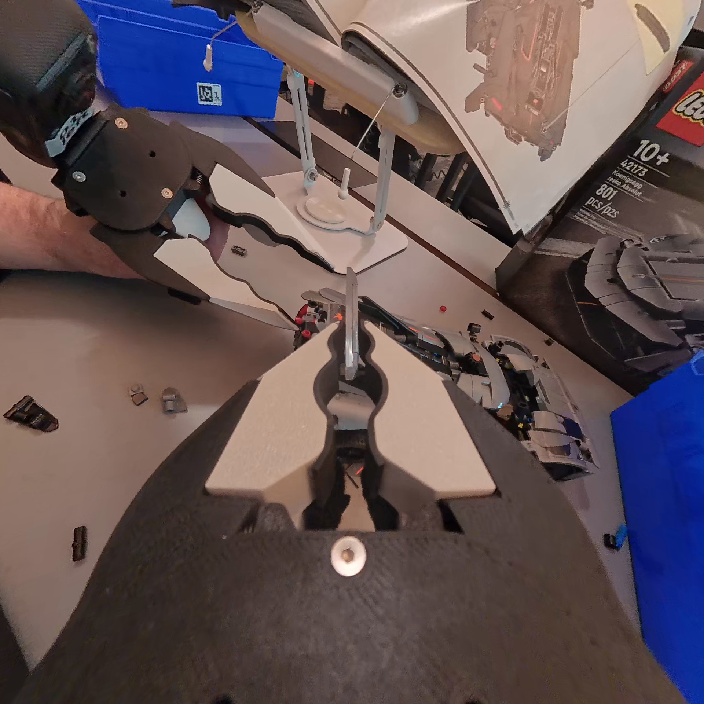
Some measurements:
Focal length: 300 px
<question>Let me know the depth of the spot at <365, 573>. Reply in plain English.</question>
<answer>The distance from the camera to the spot at <365, 573> is 0.05 metres.</answer>
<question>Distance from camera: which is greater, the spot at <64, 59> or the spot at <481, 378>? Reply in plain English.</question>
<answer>Of the spot at <64, 59> and the spot at <481, 378>, the one farther from the camera is the spot at <481, 378>.</answer>
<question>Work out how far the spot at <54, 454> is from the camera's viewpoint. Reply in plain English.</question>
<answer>In this image, the depth of the spot at <54, 454> is roughly 0.18 metres.</answer>
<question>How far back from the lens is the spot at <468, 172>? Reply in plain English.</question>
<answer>The spot at <468, 172> appears at a camera distance of 1.15 metres.</answer>
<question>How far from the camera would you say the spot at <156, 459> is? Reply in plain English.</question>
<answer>From where the picture was taken, the spot at <156, 459> is about 0.20 metres away.</answer>
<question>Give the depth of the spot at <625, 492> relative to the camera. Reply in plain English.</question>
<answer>The camera's distance to the spot at <625, 492> comes out to 0.27 metres.</answer>
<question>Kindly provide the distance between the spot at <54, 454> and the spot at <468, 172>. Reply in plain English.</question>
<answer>The 3D distance between the spot at <54, 454> and the spot at <468, 172> comes to 1.39 metres.</answer>
